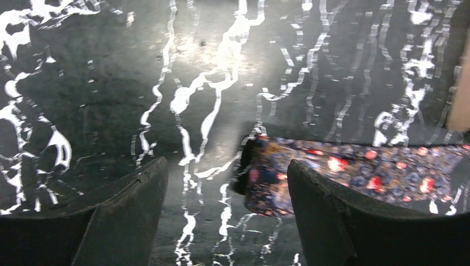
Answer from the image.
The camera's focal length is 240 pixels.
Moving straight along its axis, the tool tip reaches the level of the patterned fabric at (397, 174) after 58 millimetres.
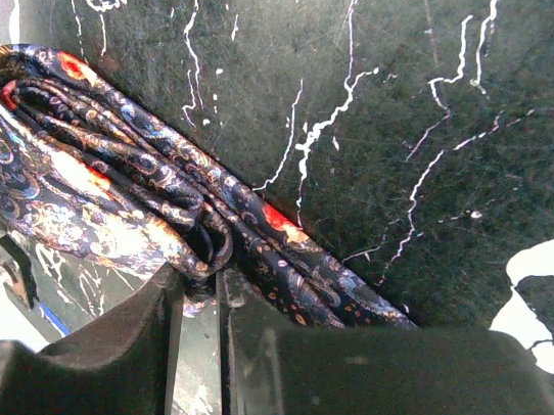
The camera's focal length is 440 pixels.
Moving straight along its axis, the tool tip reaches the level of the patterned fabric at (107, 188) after 6 millimetres.
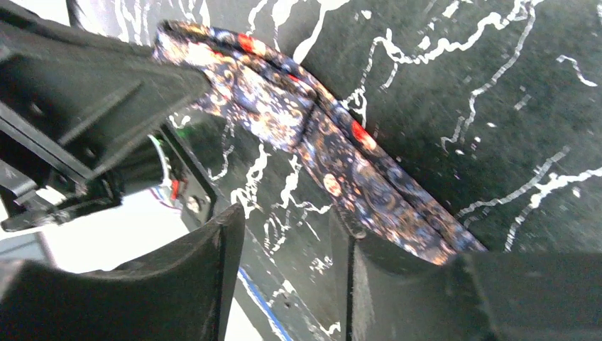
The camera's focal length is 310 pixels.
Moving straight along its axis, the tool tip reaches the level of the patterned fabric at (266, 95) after 56 millimetres.
